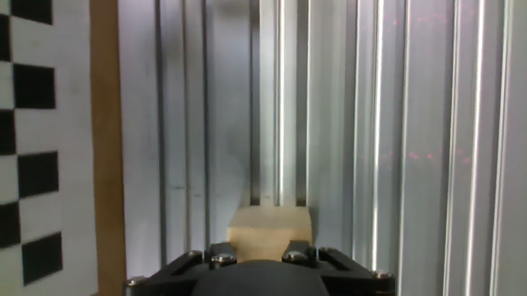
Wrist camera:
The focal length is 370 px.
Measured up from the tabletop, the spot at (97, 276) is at 2.7 centimeters.
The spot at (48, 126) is 6.2 centimeters above the tabletop.
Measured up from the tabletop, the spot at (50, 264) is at 6.6 centimeters.
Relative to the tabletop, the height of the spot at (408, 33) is 0.0 centimeters.
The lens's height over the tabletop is 31.5 centimeters.
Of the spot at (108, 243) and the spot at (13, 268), the spot at (13, 268) is higher.
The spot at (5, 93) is 8.8 centimeters above the tabletop.
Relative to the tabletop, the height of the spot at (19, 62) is 7.9 centimeters.
